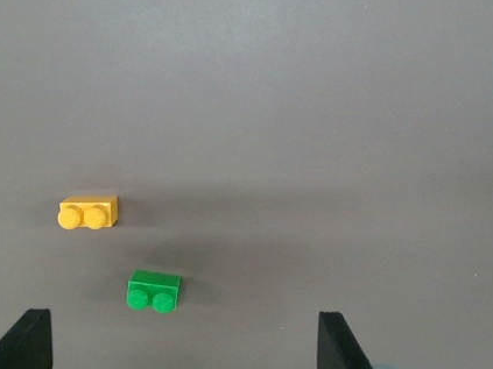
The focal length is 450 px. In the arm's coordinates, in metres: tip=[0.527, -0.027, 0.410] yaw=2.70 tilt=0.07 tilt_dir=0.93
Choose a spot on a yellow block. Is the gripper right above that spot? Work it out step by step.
Yellow block: at (93, 212)
Where the gripper would land: (212, 146)
Gap right in the picture ≈ -0.140 m
Gap up in the picture ≈ -0.066 m
Picture right, in the arm's axes = (cos(yaw), sin(yaw)) = (cos(2.70), sin(2.70)) = (-0.904, 0.427)
Picture up, in the arm's axes = (-sin(yaw), cos(yaw)) = (-0.427, -0.904)
Move = gap right × picture right + gap up × picture up = -0.140 × (-0.904, 0.427) + (-0.066) × (-0.427, -0.904) = (0.155, 0.000) m
Target = tip + move = (0.527, -0.027) + (0.155, 0.000) = (0.682, -0.027) m
Distance to move = √(0.155² + 0.000²) = 0.155 m
Lined up (within 0.02 m)? 0.155 ≥ 0.02, so no
